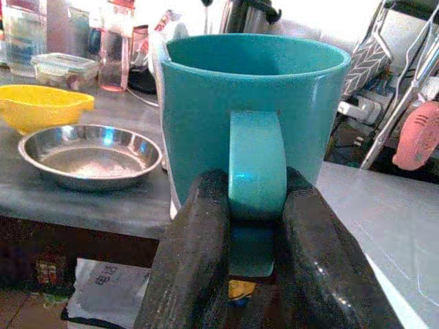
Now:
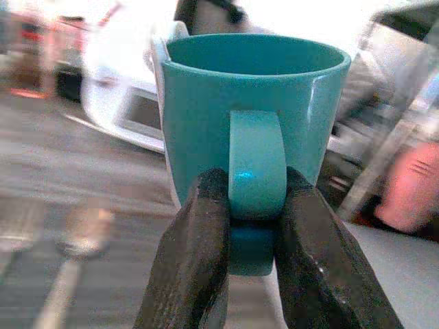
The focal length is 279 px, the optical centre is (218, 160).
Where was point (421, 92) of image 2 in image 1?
[423, 64]
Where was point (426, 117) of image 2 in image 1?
[428, 83]
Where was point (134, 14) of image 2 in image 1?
[190, 19]
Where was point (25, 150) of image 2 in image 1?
[138, 126]
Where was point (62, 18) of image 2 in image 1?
[133, 28]
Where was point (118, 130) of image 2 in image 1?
hidden
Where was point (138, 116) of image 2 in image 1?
hidden
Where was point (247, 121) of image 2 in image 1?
moved
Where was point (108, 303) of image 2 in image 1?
hidden
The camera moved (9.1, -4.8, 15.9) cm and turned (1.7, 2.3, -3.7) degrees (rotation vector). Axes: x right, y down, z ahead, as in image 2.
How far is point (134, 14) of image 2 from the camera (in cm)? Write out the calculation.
In image 1: (190, 19)
Lens distortion: small
Corrected for the turn = (190, 19) rotated by (-1.7, -2.3, 3.7) degrees = (188, 27)
Parallax in x = 188 - 134 = 54 px
Pixels from centre = 188 - 218 = -30 px
Depth = (focal length * move right - pixels from centre * move ahead) / parallax = (279 * 9.1 - (-30) * 15.9) / 54 = (2538.9 - (-477)) / 54 = 3015.9 / 54 = 55.9 cm
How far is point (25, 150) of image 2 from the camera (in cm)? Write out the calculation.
In image 1: (138, 126)
Lens distortion: small
Corrected for the turn = (138, 126) rotated by (-1.7, -2.3, 3.7) degrees = (128, 129)
Parallax in x = 128 - 25 = 103 px
Pixels from centre = 128 - 218 = -90 px
Depth = (focal length * move right - pixels from centre * move ahead) / parallax = (279 * 9.1 - (-90) * 15.9) / 103 = (2538.9 - (-1431)) / 103 = 3969.9 / 103 = 38.5 cm
